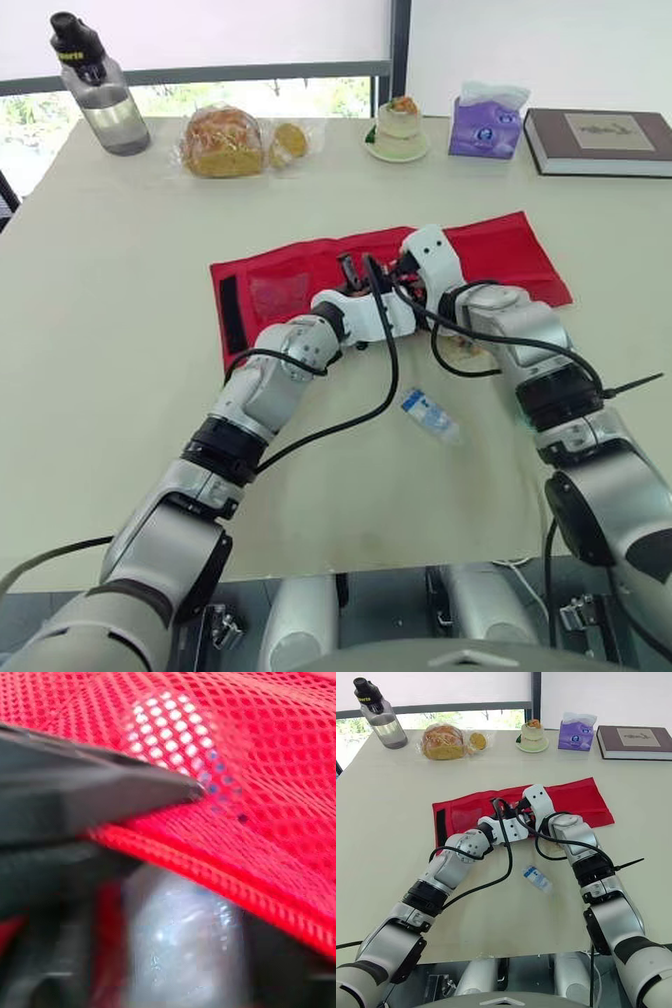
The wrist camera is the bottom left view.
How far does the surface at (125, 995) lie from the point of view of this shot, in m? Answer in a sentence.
Seen from the camera, the surface at (125, 995) lies at a depth of 0.077 m.
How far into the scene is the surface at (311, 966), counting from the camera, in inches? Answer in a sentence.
Along the camera's viewing axis, the surface at (311, 966) is 2.5 in out.
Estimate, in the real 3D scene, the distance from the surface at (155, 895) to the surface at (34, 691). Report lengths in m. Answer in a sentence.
Between the surface at (155, 895) and the surface at (34, 691), the distance is 0.093 m.
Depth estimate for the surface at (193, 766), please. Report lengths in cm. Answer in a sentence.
From where the picture was taken, the surface at (193, 766) is about 9.3 cm away.
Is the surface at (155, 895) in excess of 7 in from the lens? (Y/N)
N
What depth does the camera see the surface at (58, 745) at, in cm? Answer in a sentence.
In camera coordinates, the surface at (58, 745) has a depth of 5.8 cm.
